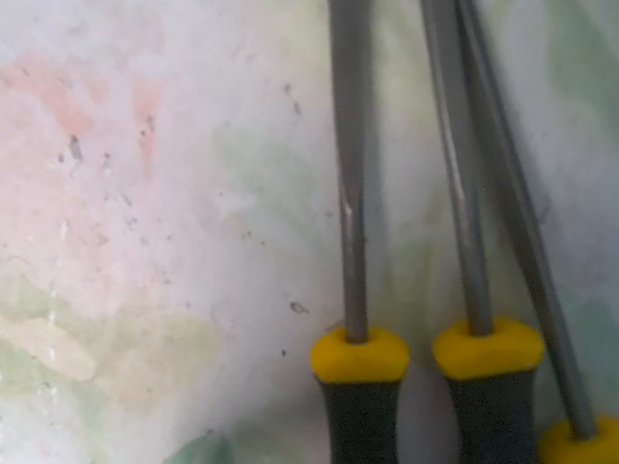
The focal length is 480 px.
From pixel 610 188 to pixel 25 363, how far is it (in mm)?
115

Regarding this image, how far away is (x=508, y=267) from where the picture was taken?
89mm

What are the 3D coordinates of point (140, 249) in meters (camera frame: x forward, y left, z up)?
(0.089, 0.032, -0.003)

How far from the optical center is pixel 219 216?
8.8cm

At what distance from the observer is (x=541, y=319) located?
3.53 inches

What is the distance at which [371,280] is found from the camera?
3.54 inches

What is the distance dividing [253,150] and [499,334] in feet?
0.170

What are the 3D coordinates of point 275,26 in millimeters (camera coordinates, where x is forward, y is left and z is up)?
(80, 6, 31)

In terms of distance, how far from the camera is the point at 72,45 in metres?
0.081

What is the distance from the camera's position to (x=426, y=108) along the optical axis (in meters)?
0.083

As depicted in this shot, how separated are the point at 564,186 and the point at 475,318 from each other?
0.98 inches

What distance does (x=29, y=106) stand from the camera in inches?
3.29

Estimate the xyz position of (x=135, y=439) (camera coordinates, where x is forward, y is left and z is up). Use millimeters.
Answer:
(100, 38, -42)

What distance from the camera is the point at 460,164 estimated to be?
85 millimetres

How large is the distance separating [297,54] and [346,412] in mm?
57

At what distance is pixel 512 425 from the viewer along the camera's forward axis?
84mm

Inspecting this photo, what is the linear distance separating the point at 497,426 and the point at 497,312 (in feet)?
0.061

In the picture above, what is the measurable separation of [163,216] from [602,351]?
83mm
